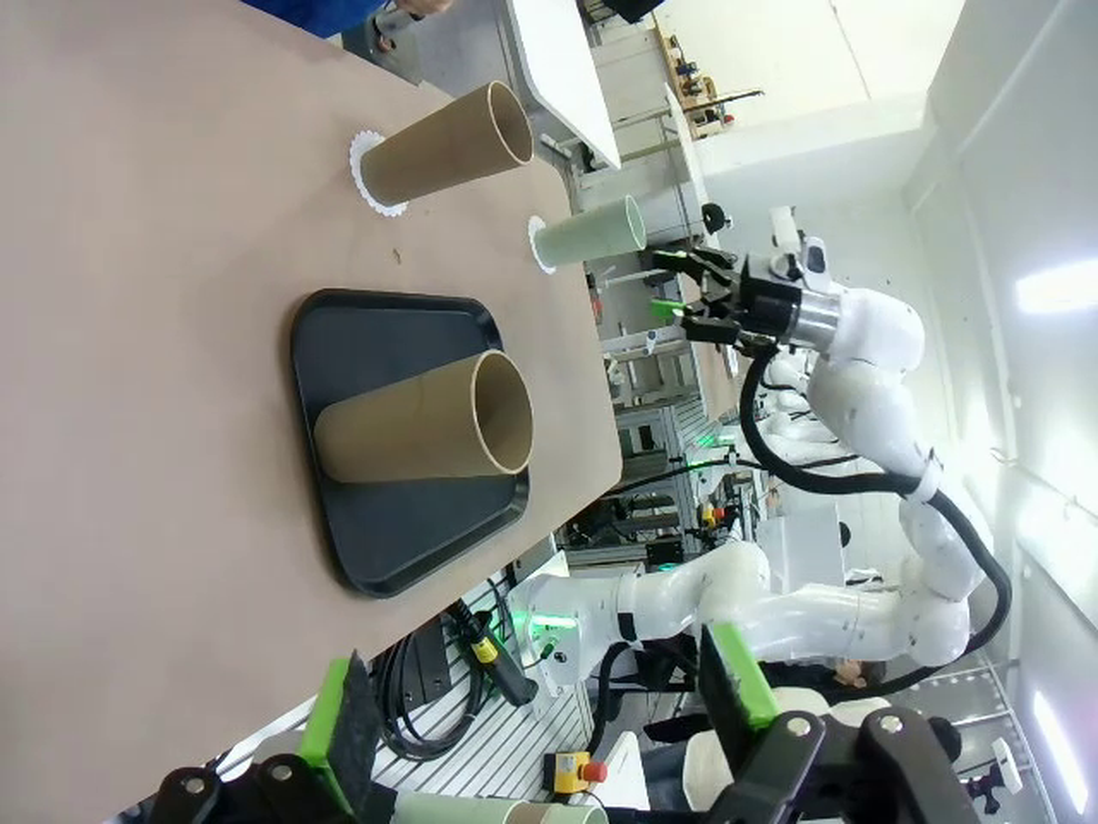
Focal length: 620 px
Q: What is the distance between the camera and the tan cup located at (419,421) in m? No need to be exact. Tell me briefly.
A: I'd say 0.41 m.
Q: How wide do my fingers need to spread to hold the tan cup located at (419,421) in m? No need to be exact. Tell me briefly.
A: I'd put it at 0.07 m.
Q: length the tan cup located at (419,421) please
I need it in m. No need to be exact. Tell me briefly.
A: That's around 0.17 m.
